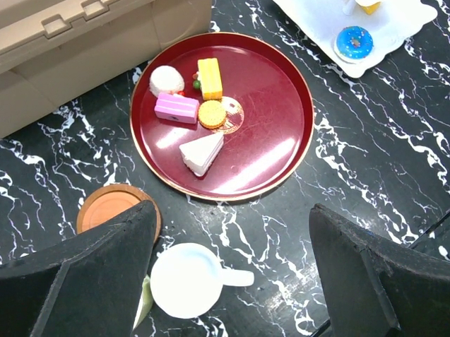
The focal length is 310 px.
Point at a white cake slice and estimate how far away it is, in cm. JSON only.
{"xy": [200, 150], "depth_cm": 45.8}
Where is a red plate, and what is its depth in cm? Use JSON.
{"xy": [267, 128], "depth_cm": 52.1}
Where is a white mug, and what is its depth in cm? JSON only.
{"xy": [190, 277], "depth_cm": 37.2}
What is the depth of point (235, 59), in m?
0.55
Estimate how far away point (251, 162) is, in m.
0.50
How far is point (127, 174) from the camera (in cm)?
48.9
